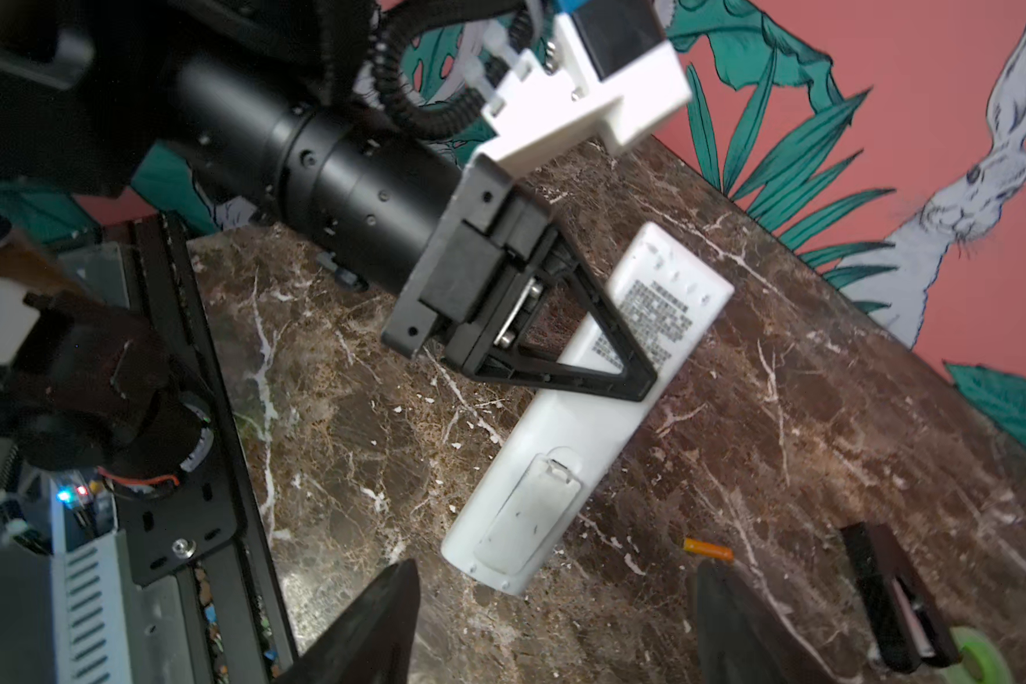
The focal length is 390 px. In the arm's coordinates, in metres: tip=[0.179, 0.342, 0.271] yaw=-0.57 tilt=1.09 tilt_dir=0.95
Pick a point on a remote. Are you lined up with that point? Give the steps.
Remote: pixel (561, 434)
Spot straight below the gripper: (516, 635)
Gap right in the image: about 0.012 m
Gap up in the image: about 0.066 m
Image right, in the arm's axes = (cos(yaw), sin(yaw)) = (cos(-0.57), sin(-0.57)) = (0.842, -0.540)
Image up, in the arm's axes = (-sin(yaw), cos(yaw)) = (0.540, 0.842)
Move = gap right * image right + gap up * image up = 0.012 * (0.842, -0.540) + 0.066 * (0.540, 0.842) = (0.046, 0.049) m
Goal = tip + move = (0.179, 0.342) + (0.046, 0.049) = (0.225, 0.391) m
Distance to move = sqrt(0.046^2 + 0.049^2) = 0.067 m
Lined up (within 0.02 m)? 0.067 >= 0.02, so no
